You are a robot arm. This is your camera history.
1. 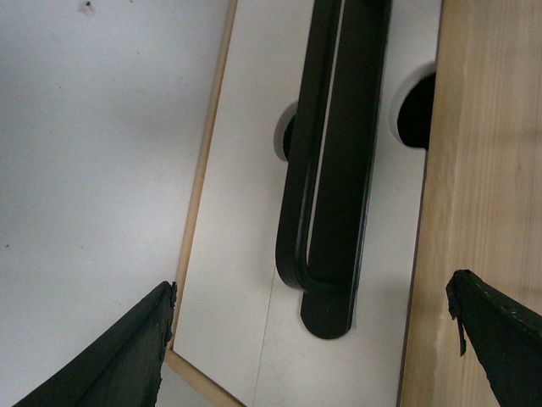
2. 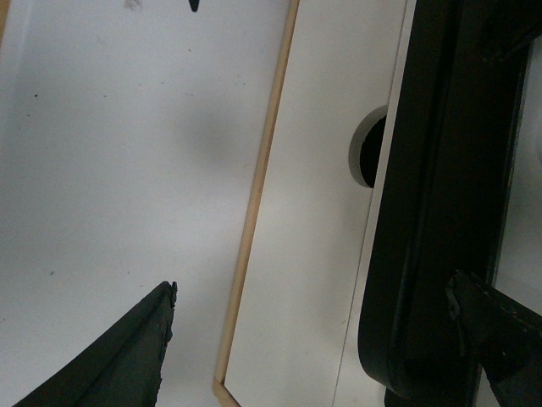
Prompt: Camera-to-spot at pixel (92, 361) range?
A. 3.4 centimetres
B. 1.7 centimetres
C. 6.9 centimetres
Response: C

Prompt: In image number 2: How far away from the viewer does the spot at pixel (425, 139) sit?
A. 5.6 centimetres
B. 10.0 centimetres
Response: B

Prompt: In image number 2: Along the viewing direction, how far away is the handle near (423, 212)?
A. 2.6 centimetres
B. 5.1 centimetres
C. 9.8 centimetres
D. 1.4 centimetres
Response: C

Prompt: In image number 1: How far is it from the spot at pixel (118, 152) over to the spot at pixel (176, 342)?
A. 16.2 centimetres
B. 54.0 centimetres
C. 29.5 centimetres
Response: A

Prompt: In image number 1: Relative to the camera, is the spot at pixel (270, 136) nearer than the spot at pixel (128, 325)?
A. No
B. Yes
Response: A

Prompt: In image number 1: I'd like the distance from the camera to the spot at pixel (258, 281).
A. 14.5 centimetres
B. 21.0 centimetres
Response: B

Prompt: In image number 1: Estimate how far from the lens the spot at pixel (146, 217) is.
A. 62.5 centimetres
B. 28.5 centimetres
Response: B

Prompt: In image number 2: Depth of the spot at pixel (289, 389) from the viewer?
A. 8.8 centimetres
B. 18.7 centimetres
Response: B

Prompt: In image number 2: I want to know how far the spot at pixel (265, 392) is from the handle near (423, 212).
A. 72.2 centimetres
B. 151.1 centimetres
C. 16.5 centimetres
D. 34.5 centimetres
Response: C

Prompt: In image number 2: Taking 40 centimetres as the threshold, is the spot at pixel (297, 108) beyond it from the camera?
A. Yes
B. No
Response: B

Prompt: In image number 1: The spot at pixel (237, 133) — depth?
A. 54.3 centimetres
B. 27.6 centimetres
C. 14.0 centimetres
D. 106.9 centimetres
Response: B

